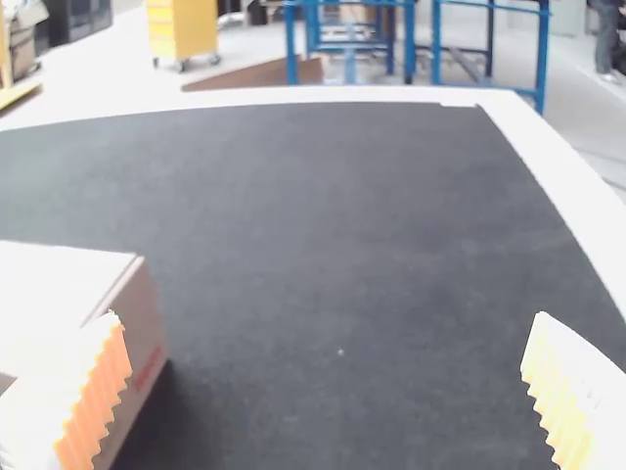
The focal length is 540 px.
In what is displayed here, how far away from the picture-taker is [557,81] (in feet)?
13.923

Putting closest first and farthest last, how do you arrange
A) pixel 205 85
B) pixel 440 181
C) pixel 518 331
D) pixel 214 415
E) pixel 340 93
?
pixel 214 415, pixel 518 331, pixel 440 181, pixel 340 93, pixel 205 85

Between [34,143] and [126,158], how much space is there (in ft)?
0.906

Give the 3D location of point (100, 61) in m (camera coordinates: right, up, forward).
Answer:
(-2.370, 1.998, 5.034)

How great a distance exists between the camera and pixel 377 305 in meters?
0.431

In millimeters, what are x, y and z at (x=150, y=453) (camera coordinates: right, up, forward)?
(-108, -131, 302)

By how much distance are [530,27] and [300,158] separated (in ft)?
20.695

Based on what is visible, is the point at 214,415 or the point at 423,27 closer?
the point at 214,415

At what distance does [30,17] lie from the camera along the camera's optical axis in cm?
469.9

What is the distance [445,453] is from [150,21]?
4.716 m

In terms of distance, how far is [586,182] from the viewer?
0.640 metres

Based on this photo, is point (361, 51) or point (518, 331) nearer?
point (518, 331)

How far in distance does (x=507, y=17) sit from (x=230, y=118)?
6.062 meters

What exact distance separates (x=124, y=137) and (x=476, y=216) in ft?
1.921

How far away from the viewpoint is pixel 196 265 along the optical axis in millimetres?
488

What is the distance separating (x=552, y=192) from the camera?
2.013ft

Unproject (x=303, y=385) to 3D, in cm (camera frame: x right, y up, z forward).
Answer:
(-1.1, -9.4, 35.7)

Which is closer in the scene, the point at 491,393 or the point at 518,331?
the point at 491,393

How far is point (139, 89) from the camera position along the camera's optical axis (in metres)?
3.793

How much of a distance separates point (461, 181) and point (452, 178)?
0.013 meters

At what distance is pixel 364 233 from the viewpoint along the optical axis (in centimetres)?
53.2

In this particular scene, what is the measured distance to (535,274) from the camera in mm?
458

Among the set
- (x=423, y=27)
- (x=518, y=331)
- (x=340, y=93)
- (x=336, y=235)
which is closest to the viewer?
(x=518, y=331)
